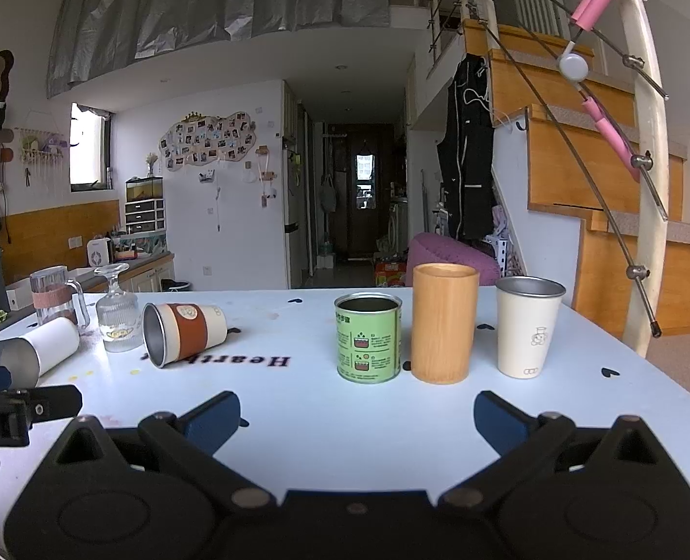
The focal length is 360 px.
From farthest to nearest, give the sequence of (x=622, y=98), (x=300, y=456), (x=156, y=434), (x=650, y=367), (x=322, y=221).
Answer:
(x=322, y=221), (x=622, y=98), (x=650, y=367), (x=300, y=456), (x=156, y=434)

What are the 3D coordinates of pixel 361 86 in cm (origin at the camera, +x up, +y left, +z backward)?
(168.5, -12.2, -282.5)

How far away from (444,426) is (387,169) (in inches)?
172.28

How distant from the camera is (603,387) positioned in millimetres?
302

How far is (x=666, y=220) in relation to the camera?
0.328 meters

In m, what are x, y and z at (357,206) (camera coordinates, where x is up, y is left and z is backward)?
(0.926, -0.155, -4.504)

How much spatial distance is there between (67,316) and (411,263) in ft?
4.175

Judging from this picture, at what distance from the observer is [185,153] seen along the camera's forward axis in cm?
271.2

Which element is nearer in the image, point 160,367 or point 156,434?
point 156,434

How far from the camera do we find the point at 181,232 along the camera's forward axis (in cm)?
286.3

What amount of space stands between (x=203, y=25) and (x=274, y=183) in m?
1.400

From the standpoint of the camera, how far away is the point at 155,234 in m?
2.743

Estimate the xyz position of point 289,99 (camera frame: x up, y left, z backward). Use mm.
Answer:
(1550, 483, -2800)

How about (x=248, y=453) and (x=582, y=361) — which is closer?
(x=248, y=453)

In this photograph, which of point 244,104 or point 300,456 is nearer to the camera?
point 300,456

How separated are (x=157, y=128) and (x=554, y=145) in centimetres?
307.1

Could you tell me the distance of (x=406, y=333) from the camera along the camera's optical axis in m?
0.484

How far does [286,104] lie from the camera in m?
2.753

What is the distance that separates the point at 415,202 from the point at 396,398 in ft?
8.343

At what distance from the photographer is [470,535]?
4.2cm

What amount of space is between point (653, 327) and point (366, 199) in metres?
4.264

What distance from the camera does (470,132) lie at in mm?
996

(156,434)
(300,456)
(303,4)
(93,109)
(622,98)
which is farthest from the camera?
(93,109)
